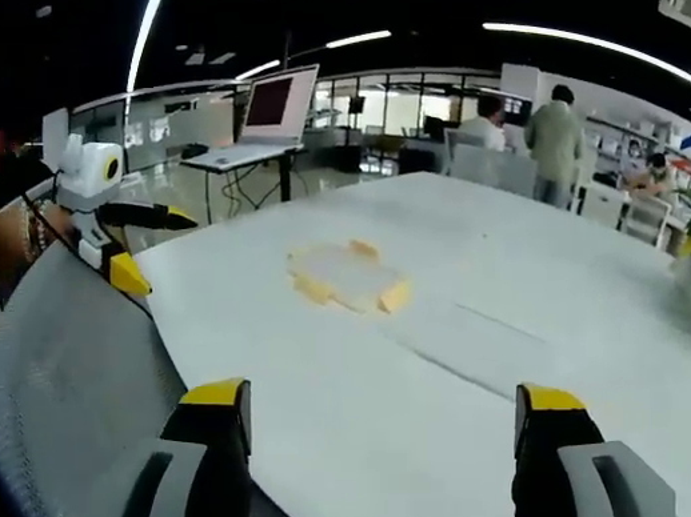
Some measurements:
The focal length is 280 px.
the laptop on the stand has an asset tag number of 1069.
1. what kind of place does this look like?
it looks like an open office with people working in the background.
2. the monitor located at <275, 103> or the spot located at <347, 276> nearer to camera
spot located at <347, 276>
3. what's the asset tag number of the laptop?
the laptop's asset tag number is 1069.
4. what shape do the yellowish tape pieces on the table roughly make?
they make a rough ring or oval.
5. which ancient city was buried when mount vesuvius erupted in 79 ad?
pompeii
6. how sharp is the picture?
a bit soft and blurry
